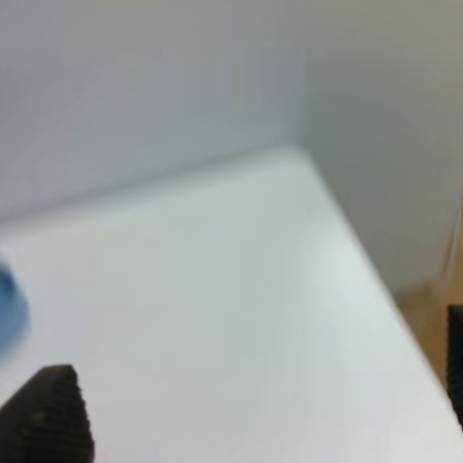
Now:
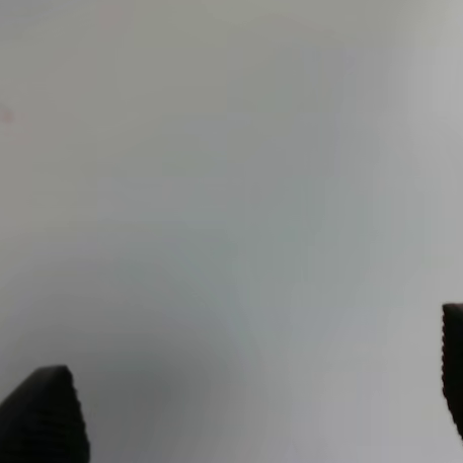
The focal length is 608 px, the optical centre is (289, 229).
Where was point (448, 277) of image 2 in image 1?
out of view
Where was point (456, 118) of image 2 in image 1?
[313, 389]
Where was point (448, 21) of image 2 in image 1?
[291, 314]
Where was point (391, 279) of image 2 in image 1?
out of view
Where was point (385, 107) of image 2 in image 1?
[263, 395]
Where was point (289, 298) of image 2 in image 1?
out of view
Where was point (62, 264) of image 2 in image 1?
out of view
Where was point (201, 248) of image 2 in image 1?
out of view
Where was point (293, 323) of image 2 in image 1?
out of view
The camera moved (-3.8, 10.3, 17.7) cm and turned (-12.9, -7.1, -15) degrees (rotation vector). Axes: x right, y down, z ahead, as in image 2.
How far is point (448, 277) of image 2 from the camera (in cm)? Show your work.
Match in image 1: out of view, so can't triangulate
Depth by eye ≈ 35.1 cm
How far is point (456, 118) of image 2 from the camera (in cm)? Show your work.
Match in image 1: (313, 389)
Lens distortion: small
Corrected for the turn = (313, 389) rotated by (12.9, 7.1, 15) degrees = (363, 261)
Disparity in y = 261 - 118 = 143 px
Pixels from centre = 261 - 229 = 32 px
Depth = (focal length · move down - pixels from centre · move ahead) / disparity = (608 · 10.3 - 32 · 17.7) / 143 = (6262.4 - 566.4) / 143 = 5696 / 143 = 39.8 cm
